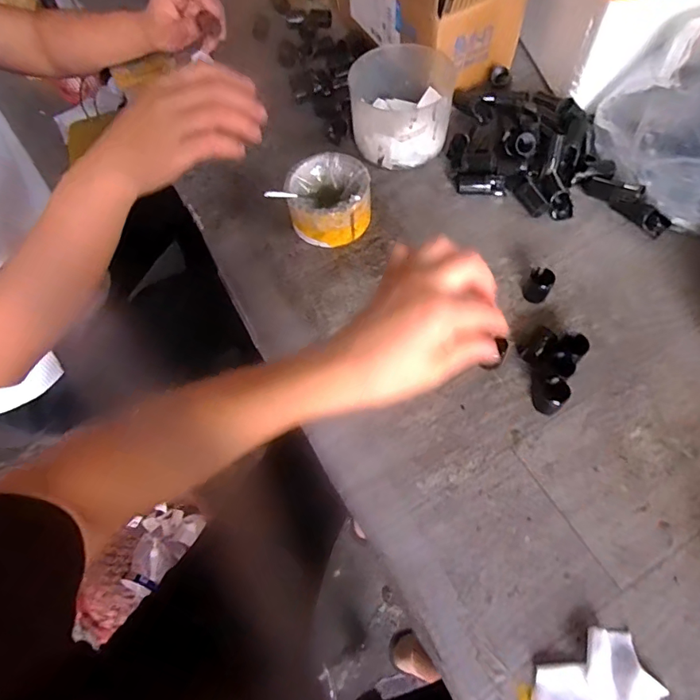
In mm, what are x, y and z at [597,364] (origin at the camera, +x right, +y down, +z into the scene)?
(218, 12, 401)

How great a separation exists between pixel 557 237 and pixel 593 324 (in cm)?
10.6

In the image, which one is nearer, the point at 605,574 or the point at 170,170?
the point at 605,574

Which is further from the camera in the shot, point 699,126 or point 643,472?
point 699,126

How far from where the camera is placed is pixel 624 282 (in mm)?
433

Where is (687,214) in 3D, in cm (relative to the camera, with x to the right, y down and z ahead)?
(32.6, -13.1, 43.4)

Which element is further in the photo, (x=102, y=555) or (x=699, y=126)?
(x=102, y=555)

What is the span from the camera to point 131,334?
71.9cm

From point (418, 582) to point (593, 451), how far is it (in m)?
0.17

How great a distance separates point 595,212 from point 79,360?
2.304 ft

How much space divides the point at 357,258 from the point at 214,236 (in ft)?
0.52

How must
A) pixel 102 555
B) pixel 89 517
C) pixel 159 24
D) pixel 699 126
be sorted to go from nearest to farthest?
pixel 89 517, pixel 699 126, pixel 159 24, pixel 102 555

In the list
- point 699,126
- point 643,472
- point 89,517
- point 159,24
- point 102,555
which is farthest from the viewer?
point 102,555

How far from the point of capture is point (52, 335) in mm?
458

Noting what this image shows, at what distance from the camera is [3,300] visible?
40.9cm

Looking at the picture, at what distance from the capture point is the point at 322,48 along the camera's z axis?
619 millimetres

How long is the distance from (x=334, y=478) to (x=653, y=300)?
0.34 metres

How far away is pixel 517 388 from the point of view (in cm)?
39.7

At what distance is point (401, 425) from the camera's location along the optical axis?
390 millimetres

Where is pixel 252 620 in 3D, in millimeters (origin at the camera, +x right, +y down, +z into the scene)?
(-111, 306, 528)

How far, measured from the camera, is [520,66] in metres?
0.60

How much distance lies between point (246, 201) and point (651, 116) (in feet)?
1.39

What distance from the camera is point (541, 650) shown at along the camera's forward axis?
31.1cm
